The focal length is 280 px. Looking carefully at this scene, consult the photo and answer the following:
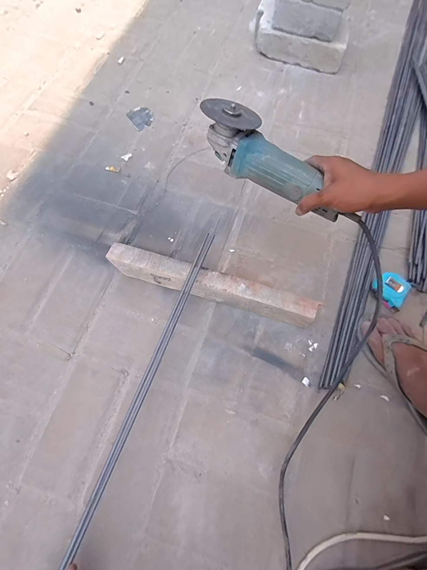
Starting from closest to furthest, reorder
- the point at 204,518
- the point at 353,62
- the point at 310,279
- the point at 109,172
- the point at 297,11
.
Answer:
the point at 204,518 → the point at 310,279 → the point at 109,172 → the point at 297,11 → the point at 353,62

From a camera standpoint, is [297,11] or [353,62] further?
[353,62]

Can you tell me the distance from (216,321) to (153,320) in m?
0.126

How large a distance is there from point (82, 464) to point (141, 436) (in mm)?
102

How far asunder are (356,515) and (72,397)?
1.698ft

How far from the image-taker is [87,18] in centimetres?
94.2

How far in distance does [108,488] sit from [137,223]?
19.91 inches

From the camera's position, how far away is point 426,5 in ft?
3.525

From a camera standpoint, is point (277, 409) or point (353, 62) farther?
point (353, 62)

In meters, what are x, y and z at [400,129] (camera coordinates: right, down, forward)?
(0.528, -0.440, 0.779)

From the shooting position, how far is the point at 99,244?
604 mm

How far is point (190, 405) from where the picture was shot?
0.497 meters

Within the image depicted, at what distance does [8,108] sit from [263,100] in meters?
0.716

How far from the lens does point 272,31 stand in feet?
2.751

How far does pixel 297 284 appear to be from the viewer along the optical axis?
0.593 metres

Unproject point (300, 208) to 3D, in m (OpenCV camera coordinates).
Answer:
(0.137, -0.119, 0.432)

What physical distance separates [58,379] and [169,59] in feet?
3.188

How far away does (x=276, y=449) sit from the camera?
474mm

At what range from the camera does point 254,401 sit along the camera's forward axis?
1.648 ft

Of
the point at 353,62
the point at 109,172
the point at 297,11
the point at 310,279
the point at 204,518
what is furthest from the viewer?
the point at 353,62

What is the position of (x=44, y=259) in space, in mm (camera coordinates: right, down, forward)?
(-354, -54, 577)

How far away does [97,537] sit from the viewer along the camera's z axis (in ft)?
1.355

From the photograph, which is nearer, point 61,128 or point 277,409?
point 277,409
